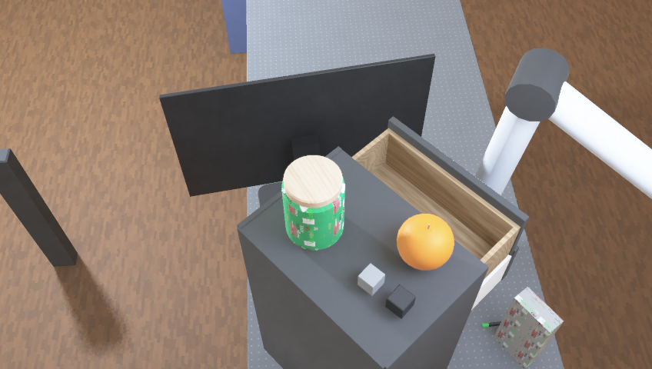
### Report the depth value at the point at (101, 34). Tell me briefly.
The depth of the point at (101, 34) is 10.1 feet.

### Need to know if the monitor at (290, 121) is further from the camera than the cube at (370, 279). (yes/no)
yes

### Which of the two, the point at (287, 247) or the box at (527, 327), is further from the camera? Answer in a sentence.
Seen from the camera, of the point at (287, 247) and the box at (527, 327) the further one is the box at (527, 327).

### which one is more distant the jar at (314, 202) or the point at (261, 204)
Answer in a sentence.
In terms of distance to the camera, between the jar at (314, 202) and the point at (261, 204) the larger belongs to the point at (261, 204).

